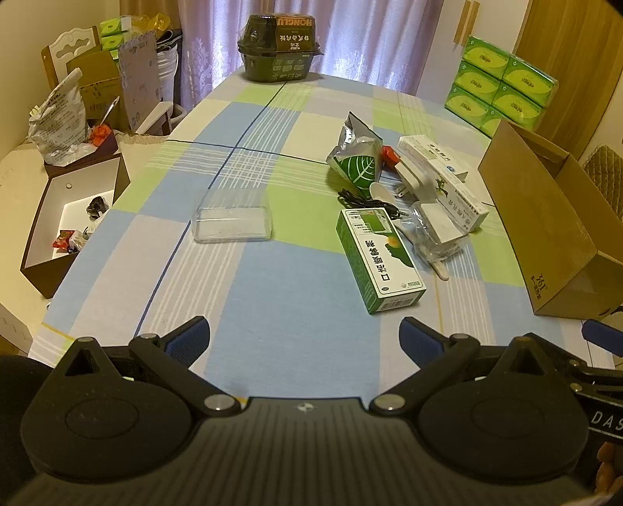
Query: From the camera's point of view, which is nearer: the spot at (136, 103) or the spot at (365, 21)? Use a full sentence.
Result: Of the spot at (136, 103) and the spot at (365, 21), the camera is closer to the spot at (136, 103).
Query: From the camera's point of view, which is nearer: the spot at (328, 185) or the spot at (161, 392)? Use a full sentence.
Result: Of the spot at (328, 185) and the spot at (161, 392), the camera is closer to the spot at (161, 392).
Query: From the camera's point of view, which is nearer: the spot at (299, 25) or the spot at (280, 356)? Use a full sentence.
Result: Of the spot at (299, 25) and the spot at (280, 356), the camera is closer to the spot at (280, 356).
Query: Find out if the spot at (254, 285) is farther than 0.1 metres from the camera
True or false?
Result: true
